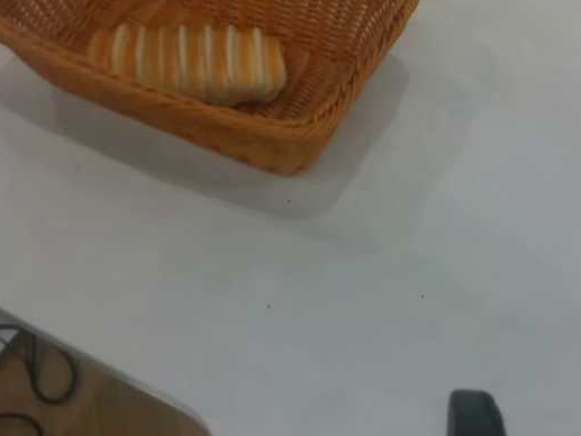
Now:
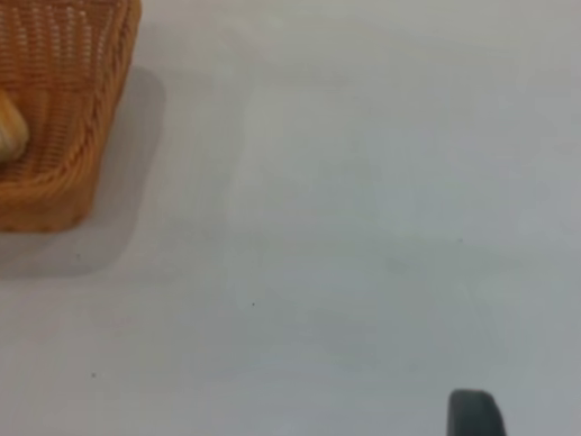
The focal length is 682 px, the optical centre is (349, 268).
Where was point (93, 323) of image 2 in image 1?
[283, 262]
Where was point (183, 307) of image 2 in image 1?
[362, 276]
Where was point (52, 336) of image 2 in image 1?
[246, 261]
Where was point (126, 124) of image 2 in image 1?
[365, 100]
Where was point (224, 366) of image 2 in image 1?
[380, 342]
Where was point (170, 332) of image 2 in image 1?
[343, 294]
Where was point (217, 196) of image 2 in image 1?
[424, 188]
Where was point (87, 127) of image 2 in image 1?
[341, 91]
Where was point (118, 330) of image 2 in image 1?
[301, 277]
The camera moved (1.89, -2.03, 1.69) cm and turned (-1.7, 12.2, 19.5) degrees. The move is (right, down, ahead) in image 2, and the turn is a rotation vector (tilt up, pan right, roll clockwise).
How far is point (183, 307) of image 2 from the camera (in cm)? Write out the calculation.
In image 1: (362, 276)
Lens distortion: small
With the camera's turn undone = (362, 276) rotated by (1.7, -12.2, -19.5) degrees = (216, 276)
Disparity in x = 216 - 183 = 33 px
Pixels from centre = 216 - 349 = -133 px
Depth = (focal length * move right - pixels from centre * move ahead) / disparity = (682 * 1.89 - (-133) * 1.69) / 33 = (1288.98 - (-224.77)) / 33 = 1513.75 / 33 = 45.9 cm
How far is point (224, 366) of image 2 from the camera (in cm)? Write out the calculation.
In image 1: (380, 342)
Lens distortion: small
With the camera's turn undone = (380, 342) rotated by (1.7, -12.2, -19.5) degrees = (256, 332)
Disparity in y = 332 - 366 = -34 px
Pixels from centre = 332 - 268 = 64 px
Depth = (focal length * move down - pixels from centre * move ahead) / disparity = (682 * (-2.03) - 64 * 1.69) / (-34) = (-1384.46 - 108.16) / (-34) = -1492.62 / (-34) = 43.9 cm
